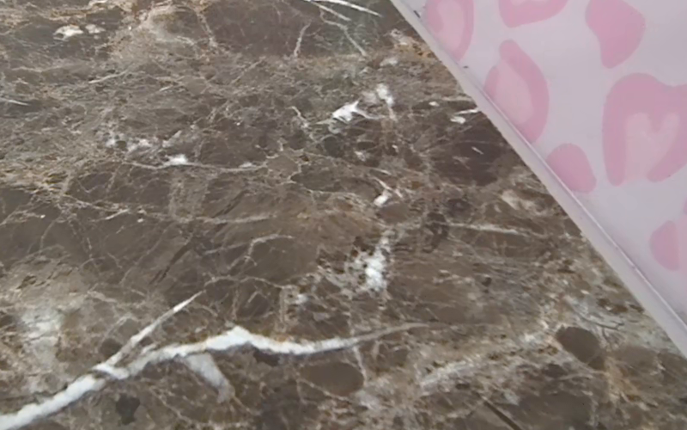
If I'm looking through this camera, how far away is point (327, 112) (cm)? About 30.4 centimeters
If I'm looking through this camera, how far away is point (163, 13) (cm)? About 32.3 centimeters
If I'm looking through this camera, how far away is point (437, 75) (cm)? About 35.0 centimeters
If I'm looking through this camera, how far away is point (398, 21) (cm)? About 37.8 centimeters
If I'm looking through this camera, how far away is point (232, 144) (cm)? About 27.0 centimeters
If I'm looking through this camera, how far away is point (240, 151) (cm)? About 26.8 centimeters
